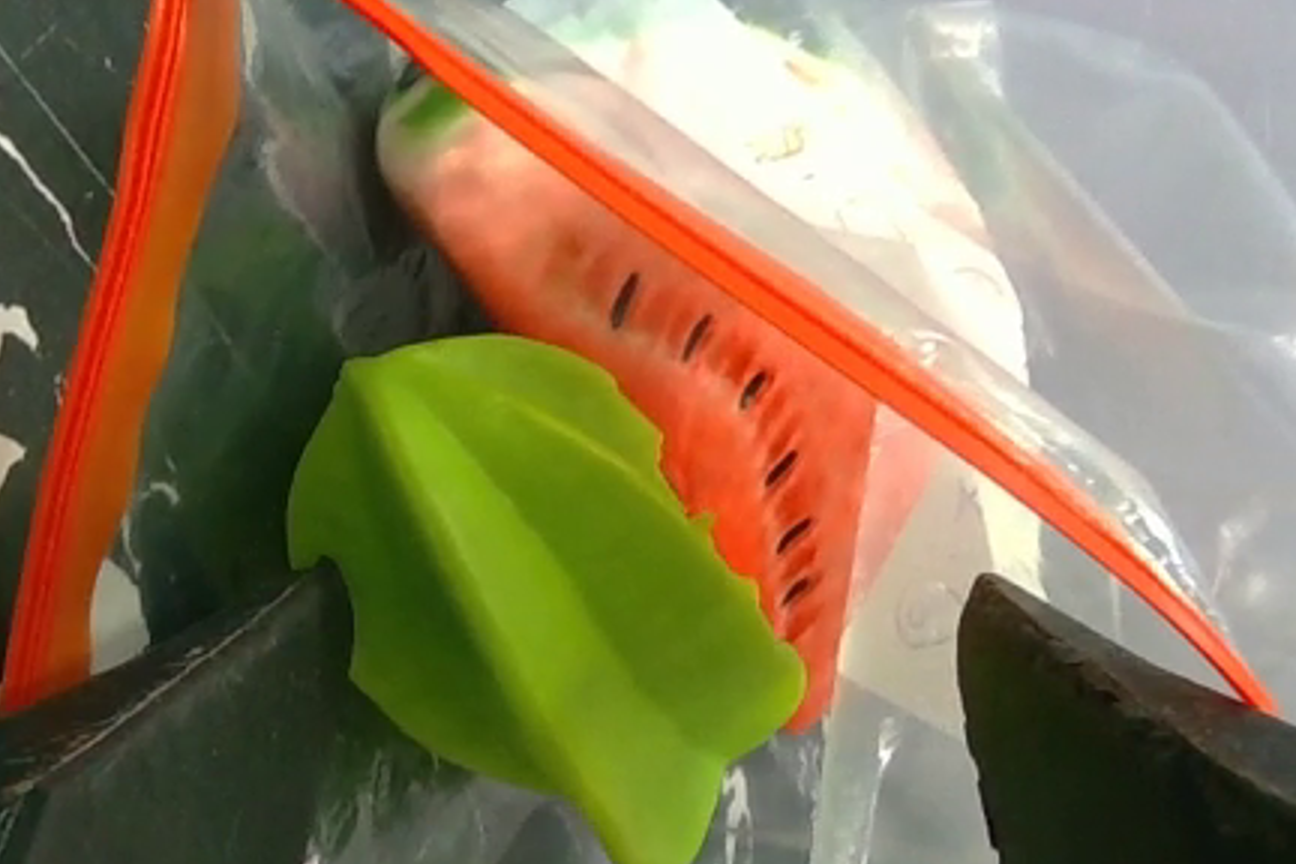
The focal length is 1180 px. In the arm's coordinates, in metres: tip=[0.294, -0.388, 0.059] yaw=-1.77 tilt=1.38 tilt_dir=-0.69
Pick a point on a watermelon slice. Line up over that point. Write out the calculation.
Watermelon slice: pixel (769, 439)
Going straight down, the gripper lands at: (642, 598)
Gap right in the image ~ -0.002 m
Gap up in the image ~ 0.019 m
Image right, in the arm's axes = (cos(yaw), sin(yaw)) = (cos(-1.77), sin(-1.77)) = (-0.198, -0.980)
Image up, in the arm's axes = (-sin(yaw), cos(yaw)) = (0.980, -0.198)
Move = gap right * image right + gap up * image up = -0.002 * (-0.198, -0.980) + 0.019 * (0.980, -0.198) = (0.019, -0.002) m
Goal = tip + move = (0.294, -0.388) + (0.019, -0.002) = (0.313, -0.390) m
Distance to move = sqrt(0.019**2 + (-0.002)**2) = 0.019 m
Lined up to begin with (within 0.02 m)? 0.019 < 0.02, so yes
